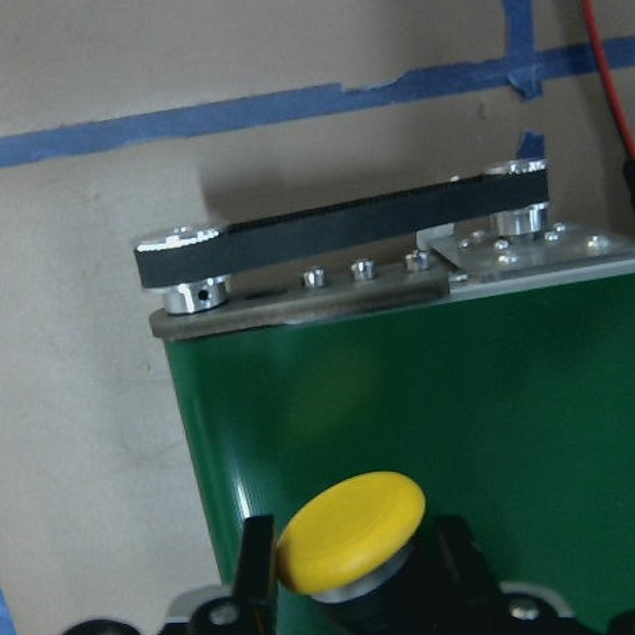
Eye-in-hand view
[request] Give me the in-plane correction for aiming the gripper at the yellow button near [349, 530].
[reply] left by 0.2 centimetres, up by 1.5 centimetres
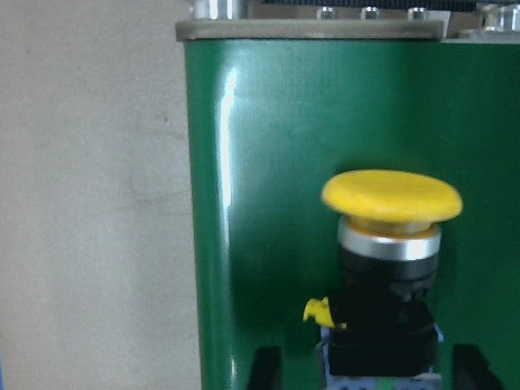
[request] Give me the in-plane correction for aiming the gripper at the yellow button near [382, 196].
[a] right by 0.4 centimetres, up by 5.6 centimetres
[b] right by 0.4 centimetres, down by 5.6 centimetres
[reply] [a] right by 0.4 centimetres, up by 5.6 centimetres
